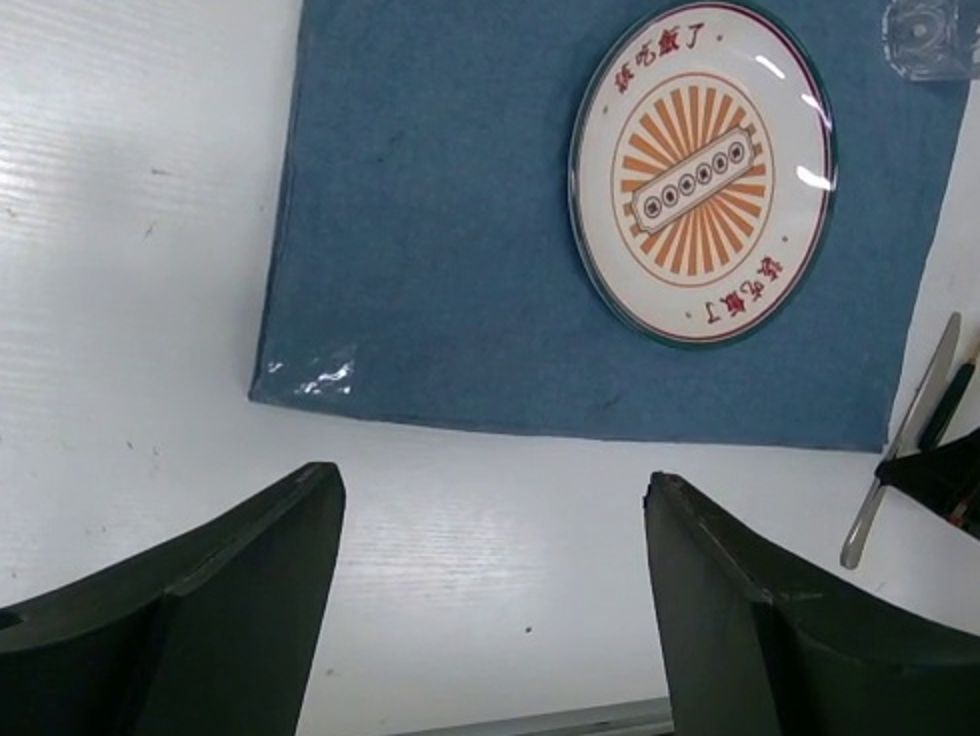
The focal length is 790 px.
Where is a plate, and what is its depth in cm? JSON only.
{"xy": [705, 135], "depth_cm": 46.8}
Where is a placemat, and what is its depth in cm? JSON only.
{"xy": [433, 299], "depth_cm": 40.8}
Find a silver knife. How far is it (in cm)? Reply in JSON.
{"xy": [931, 389], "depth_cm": 63.5}
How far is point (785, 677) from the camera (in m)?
0.07
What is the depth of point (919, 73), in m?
0.53
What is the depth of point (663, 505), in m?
0.13
